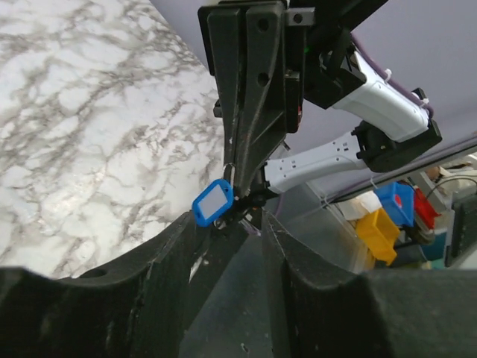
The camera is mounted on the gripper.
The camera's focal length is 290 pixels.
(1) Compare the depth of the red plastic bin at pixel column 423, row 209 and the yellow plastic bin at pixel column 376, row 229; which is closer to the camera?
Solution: the yellow plastic bin
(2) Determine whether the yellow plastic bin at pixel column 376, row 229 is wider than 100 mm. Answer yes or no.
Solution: yes
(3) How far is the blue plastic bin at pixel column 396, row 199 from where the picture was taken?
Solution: 1072 mm
